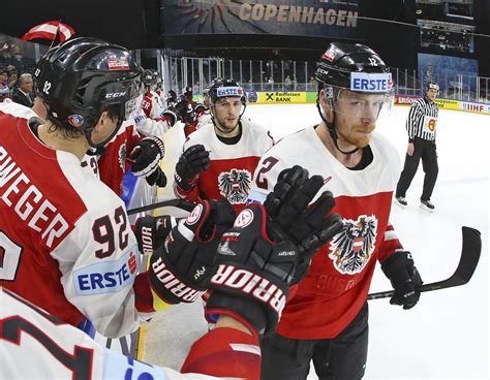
Q: Determine the physical width of the white hockey jersey located at (344, 249). (in feet)
A: Looks like 2 ft.
Q: Is the width of the black hockey helmet located at (351, 80) above 1 ft? Return a boolean.
A: False
Q: Say how far the black hockey helmet located at (351, 80) is from the ice hockey player located at (222, 151). (in feet)
A: The distance is about 4 ft.
